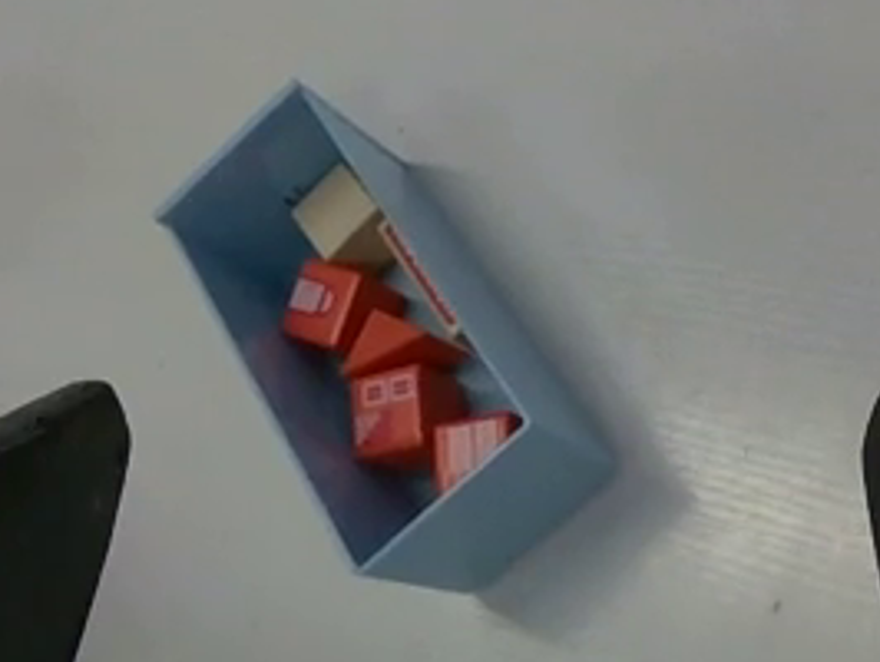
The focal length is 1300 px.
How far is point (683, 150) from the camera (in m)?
0.471
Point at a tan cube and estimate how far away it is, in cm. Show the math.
Location: (335, 216)
Edge pixels: (317, 186), (372, 269)
Apparent size = sqrt((372 - 317)^2 + (269 - 186)^2) = 100 px
Real size: about 3.9 cm
Depth = focal length * real size / apparent size = 1300 * 3.9 / 100 = 50.7 cm
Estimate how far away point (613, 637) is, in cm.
42.6
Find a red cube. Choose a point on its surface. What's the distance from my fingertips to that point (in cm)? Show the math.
Where the fingertips would meet: pixel (487, 416), depth: about 14.9 cm
Red cube: pixel (395, 405), depth: about 45.0 cm
Forward = object depth - fingertip depth = 45.0 - 14.9 = 30.1 cm
Right of the fingertips: about -4.4 cm
Down from the fingertips: about 3.5 cm
Total distance = sqrt(forward^2 + right^2 + down^2) = sqrt(30.1^2 + (-4.4)^2 + 3.5^2) = 30.6 cm
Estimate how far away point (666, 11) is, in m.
0.494
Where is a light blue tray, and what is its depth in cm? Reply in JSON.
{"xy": [497, 508], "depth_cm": 41.2}
